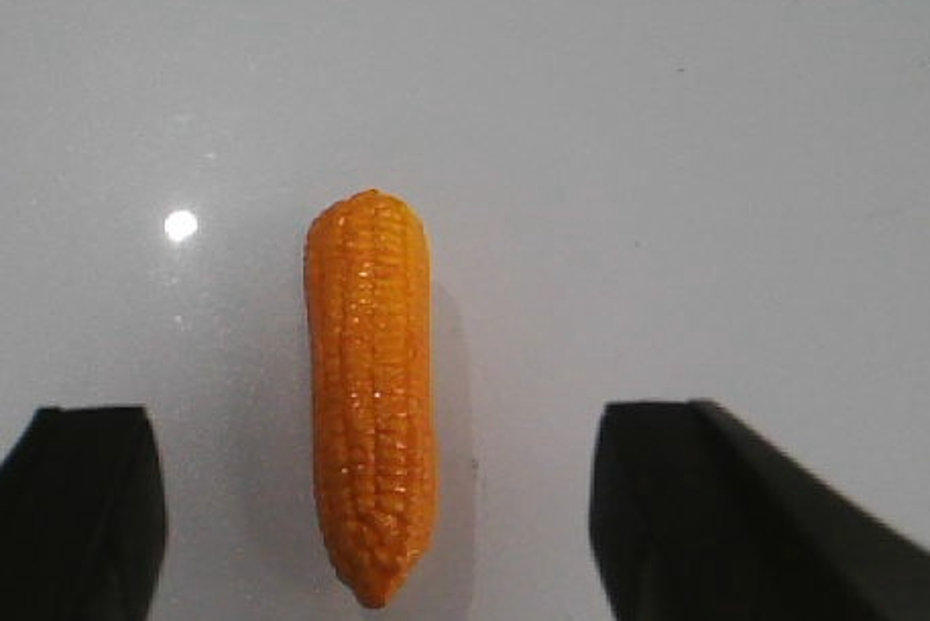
### Would you say the corn at 365,255 is wider than 6.3cm? Return a boolean.
false

### Guess how far the corn at 365,255 is from the lens. (Unit: centimeters) A rough figure will do.
The corn at 365,255 sits about 34cm away.

### longest dimension the corn at 365,255
(Unit: centimeters) A rough figure will do.
13cm or so.

